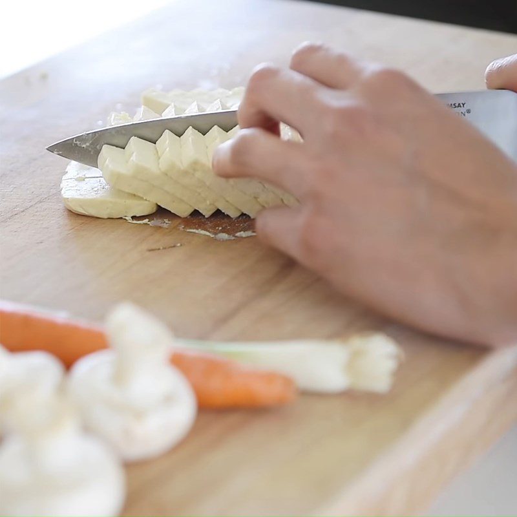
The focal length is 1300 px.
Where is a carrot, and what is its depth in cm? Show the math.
Position in the image: (232, 381)
Edge pixels: (172, 363), (294, 397)
Apparent span = √((294 − 172)² + (397 − 363)²) = 127 px
Actual span ≈ 4.9 cm
Depth = focal length × actual span ÷ apparent span = 1300 × 4.9 ÷ 127 = 50.2 cm
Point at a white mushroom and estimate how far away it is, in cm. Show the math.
Position in the image: (134, 387)
Edge pixels: (119, 305), (147, 457)
Apparent span = √((147 − 119)² + (457 − 305)²) = 155 px
Actual span ≈ 5.6 cm
Depth = focal length × actual span ÷ apparent span = 1300 × 5.6 ÷ 155 = 47.0 cm
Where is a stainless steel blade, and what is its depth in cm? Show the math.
Position in the image: (139, 129)
Edge pixels: (48, 150), (236, 114)
Apparent span = √((236 − 48)² + (150 − 114)²) = 191 px
Actual span ≈ 9.4 cm
Depth = focal length × actual span ÷ apparent span = 1300 × 9.4 ÷ 191 = 64.0 cm
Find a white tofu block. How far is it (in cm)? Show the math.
Position in the image: (98, 195)
Edge pixels: (62, 181), (151, 213)
Apparent span = √((151 − 62)² + (213 − 181)²) = 95 px
Actual span ≈ 4.6 cm
Depth = focal length × actual span ÷ apparent span = 1300 × 4.6 ÷ 95 = 62.9 cm
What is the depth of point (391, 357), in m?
0.514
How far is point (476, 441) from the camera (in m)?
0.542
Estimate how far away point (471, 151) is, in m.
0.532
